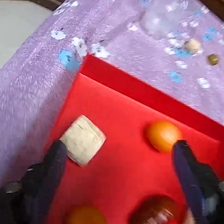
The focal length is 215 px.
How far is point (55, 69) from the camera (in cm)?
22.4
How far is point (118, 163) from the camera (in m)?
0.204
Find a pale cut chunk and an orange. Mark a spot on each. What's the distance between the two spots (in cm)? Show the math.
Pale cut chunk: pixel (84, 144), depth: about 16.8 cm
Orange: pixel (163, 136), depth: about 22.3 cm
Offset across the image: about 7.5 cm
Depth offset = 22.3 - 16.8 = 5.5 cm
Total distance = sqrt(offset across the image^2 + depth offset^2) = sqrt(7.5^2 + 5.5^2) = 9.3 cm
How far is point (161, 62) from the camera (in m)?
0.343
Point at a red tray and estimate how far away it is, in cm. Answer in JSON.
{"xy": [149, 93], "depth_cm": 25.2}
